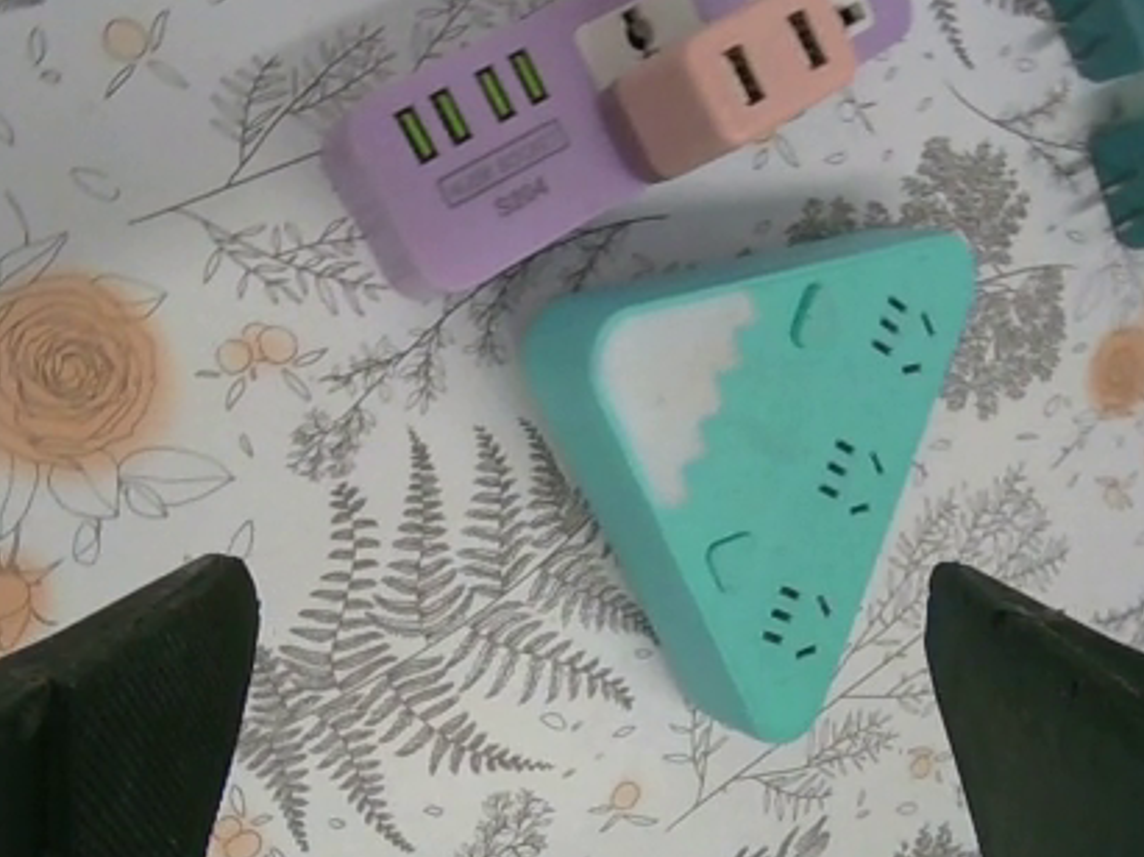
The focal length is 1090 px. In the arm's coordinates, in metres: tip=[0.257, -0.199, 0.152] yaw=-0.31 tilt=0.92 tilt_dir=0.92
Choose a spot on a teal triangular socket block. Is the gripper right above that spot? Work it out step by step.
Teal triangular socket block: at (811, 471)
Where the gripper would land: (371, 508)
Offset right in the image ≈ 0.108 m
Offset up in the image ≈ 0.008 m
Image right, in the arm's axes = (cos(yaw), sin(yaw)) = (cos(-0.31), sin(-0.31)) = (0.952, -0.305)
Image up, in the arm's axes = (-sin(yaw), cos(yaw)) = (0.305, 0.952)
Move = offset right × image right + offset up × image up = 0.108 × (0.952, -0.305) + 0.008 × (0.305, 0.952) = (0.105, -0.025) m
New position = tip + move = (0.257, -0.199) + (0.105, -0.025) = (0.362, -0.224) m
Distance to move = √(0.105² + (-0.025)²) = 0.108 m
Lined up (within 0.02 m)? 0.108 ≥ 0.02, so no
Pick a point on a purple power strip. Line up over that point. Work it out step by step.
Purple power strip: at (463, 168)
Where the gripper would land: (371, 508)
Offset right in the image ≈ 0.014 m
Offset up in the image ≈ 0.080 m
Image right, in the arm's axes = (cos(yaw), sin(yaw)) = (cos(-0.31), sin(-0.31)) = (0.952, -0.305)
Image up, in the arm's axes = (-sin(yaw), cos(yaw)) = (0.305, 0.952)
Move = offset right × image right + offset up × image up = 0.014 × (0.952, -0.305) + 0.080 × (0.305, 0.952) = (0.038, 0.072) m
New position = tip + move = (0.257, -0.199) + (0.038, 0.072) = (0.295, -0.127) m
Distance to move = √(0.038² + 0.072²) = 0.081 m
Already lined up (within 0.02 m)? 0.081 ≥ 0.02, so no
